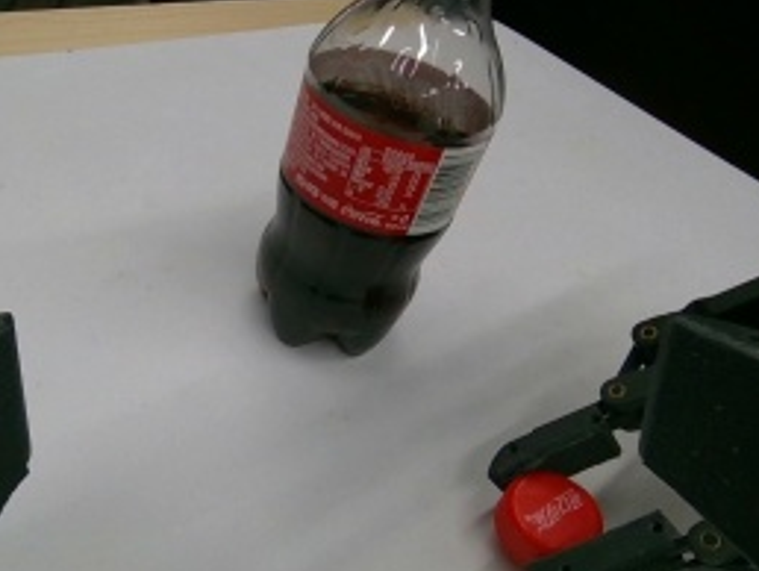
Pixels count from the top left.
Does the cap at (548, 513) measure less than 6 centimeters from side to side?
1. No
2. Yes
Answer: 2
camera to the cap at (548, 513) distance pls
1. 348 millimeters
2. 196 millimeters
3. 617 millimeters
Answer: 2
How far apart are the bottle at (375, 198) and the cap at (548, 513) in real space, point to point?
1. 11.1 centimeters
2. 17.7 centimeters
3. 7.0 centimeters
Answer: 1
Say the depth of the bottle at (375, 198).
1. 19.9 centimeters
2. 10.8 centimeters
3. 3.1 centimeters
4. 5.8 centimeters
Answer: 1
